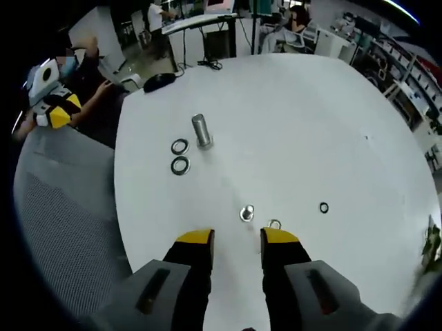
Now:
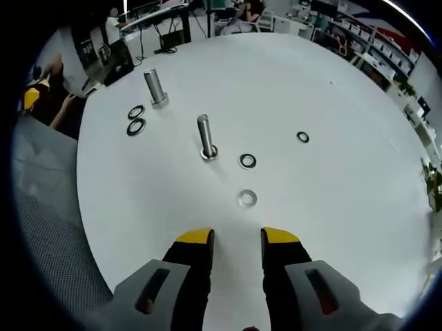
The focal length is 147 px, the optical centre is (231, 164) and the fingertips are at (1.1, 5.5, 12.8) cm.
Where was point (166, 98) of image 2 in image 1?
[211, 142]
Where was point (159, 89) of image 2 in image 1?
[206, 134]
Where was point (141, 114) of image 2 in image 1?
[186, 151]
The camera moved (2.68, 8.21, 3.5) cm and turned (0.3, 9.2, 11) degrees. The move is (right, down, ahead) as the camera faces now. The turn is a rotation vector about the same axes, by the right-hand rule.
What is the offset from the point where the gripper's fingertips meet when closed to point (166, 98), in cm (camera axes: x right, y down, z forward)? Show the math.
In image 1: (211, 142)
Lens distortion: too large to triangulate
Depth ≈ 20.6 cm
Right of the camera ≈ -10.6 cm
Down from the camera ≈ -10.8 cm
Offset = (right, down, depth) - fingertips = (-10.6, -10.8, 20.6) - (1.1, 5.5, 12.8) = (-11.7, -16.3, 7.8) cm
Between the fingers? no
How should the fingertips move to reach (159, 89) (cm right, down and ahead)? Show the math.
In image 1: (206, 134)
Lens distortion: too large to triangulate
Depth ≈ 18.5 cm
Right of the camera ≈ -11.1 cm
Down from the camera ≈ -11.7 cm
Offset = (right, down, depth) - fingertips = (-11.1, -11.7, 18.5) - (1.1, 5.5, 12.8) = (-12.2, -17.2, 5.7) cm
Between the fingers? no
